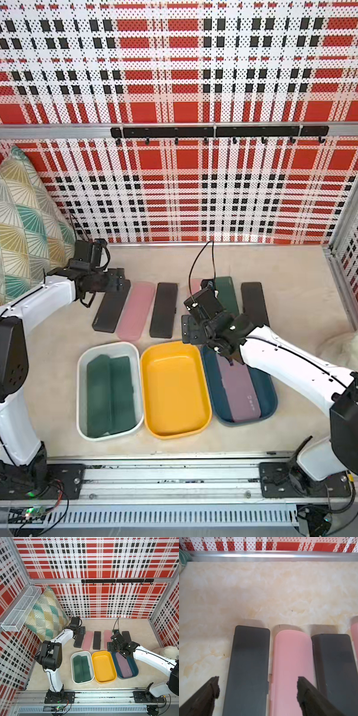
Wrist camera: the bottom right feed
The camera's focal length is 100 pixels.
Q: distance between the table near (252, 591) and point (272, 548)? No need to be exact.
16 centimeters
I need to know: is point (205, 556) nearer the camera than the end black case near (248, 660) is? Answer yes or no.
No
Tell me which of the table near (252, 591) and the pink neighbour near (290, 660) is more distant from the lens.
The table
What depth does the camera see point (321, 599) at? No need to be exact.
26 centimeters
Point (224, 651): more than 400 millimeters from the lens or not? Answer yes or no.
No
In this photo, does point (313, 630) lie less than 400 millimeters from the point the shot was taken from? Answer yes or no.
Yes
